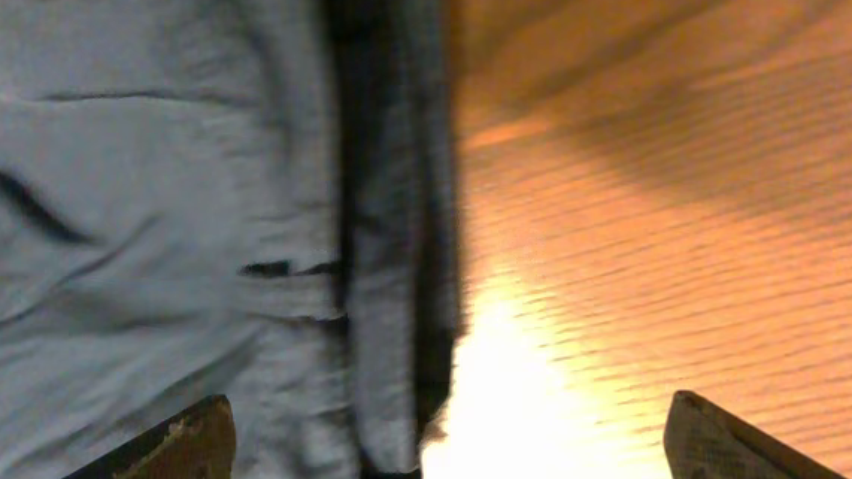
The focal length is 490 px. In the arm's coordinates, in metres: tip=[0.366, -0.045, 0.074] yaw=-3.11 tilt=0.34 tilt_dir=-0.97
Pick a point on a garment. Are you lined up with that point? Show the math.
Garment: pixel (217, 121)
Spot straight below the gripper: (490, 319)
Gap right in the picture ≈ -0.103 m
Gap up in the picture ≈ 0.071 m
Picture right, in the arm's axes = (cos(yaw), sin(yaw)) = (cos(-3.11), sin(-3.11)) = (-1.000, -0.032)
Picture up, in the arm's axes = (-sin(yaw), cos(yaw)) = (0.032, -1.000)
Move = gap right * picture right + gap up * picture up = -0.103 * (-1.000, -0.032) + 0.071 * (0.032, -1.000) = (0.105, -0.068) m
Goal = tip + move = (0.366, -0.045) + (0.105, -0.068) = (0.471, -0.113) m
Distance to move = sqrt(0.105^2 + (-0.068)^2) = 0.125 m
Lined up (within 0.02 m)? 0.125 >= 0.02, so no
